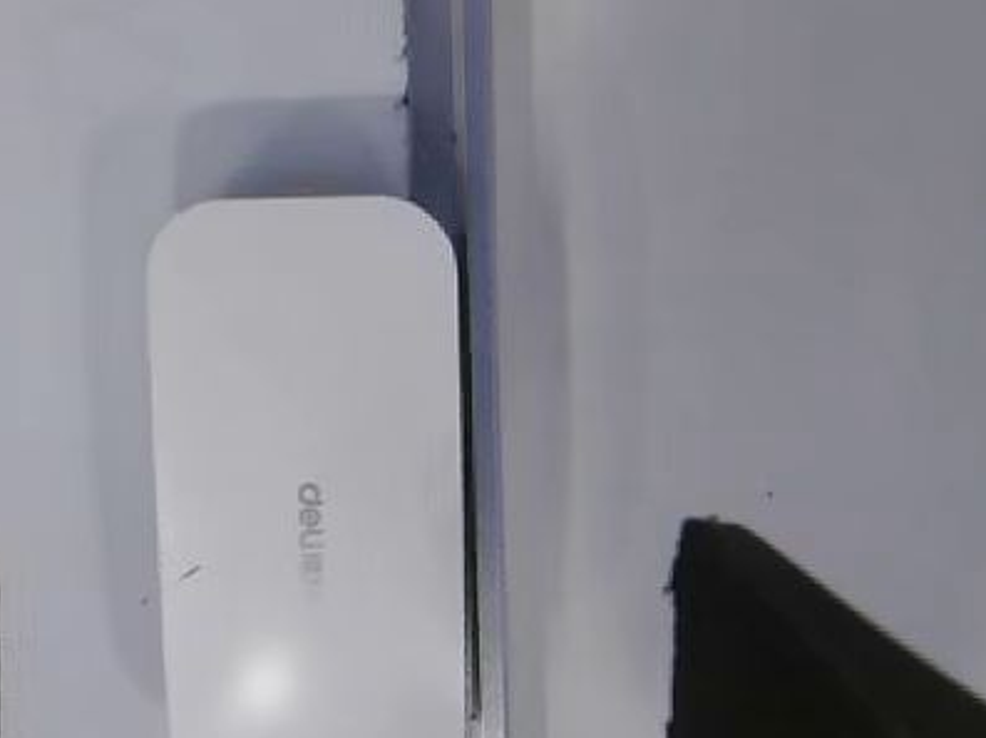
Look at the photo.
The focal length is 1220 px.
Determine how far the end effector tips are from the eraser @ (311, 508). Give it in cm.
12.2 cm, roughly.

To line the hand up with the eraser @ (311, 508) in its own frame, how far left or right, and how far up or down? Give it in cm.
You'd move 0.2 cm left and 5.7 cm down.

